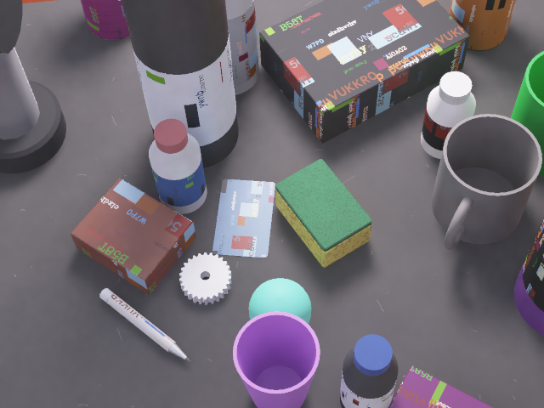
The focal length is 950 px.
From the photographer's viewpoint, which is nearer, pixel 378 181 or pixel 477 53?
pixel 378 181

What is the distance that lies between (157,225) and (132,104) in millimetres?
174

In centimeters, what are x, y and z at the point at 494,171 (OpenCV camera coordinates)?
(22.3, -3.3, 95.6)

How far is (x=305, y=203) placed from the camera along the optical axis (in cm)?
90.3

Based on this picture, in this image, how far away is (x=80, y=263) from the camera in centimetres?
92.2

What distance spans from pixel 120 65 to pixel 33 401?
383 millimetres

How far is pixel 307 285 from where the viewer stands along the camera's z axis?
35.58 inches

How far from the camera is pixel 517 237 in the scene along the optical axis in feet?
3.028

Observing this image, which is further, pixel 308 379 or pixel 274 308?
pixel 274 308

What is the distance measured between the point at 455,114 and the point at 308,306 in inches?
9.25

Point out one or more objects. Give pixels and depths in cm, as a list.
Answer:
- box (359, 58): 97.0 cm
- marker (142, 323): 87.6 cm

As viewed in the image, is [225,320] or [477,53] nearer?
[225,320]

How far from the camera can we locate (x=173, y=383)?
33.77 inches

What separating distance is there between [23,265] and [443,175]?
1.347 feet

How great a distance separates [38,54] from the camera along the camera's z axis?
1055mm

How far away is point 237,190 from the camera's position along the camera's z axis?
0.958 m

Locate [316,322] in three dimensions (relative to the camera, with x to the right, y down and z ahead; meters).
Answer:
(0.041, 0.110, 0.884)

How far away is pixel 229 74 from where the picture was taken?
0.892 meters
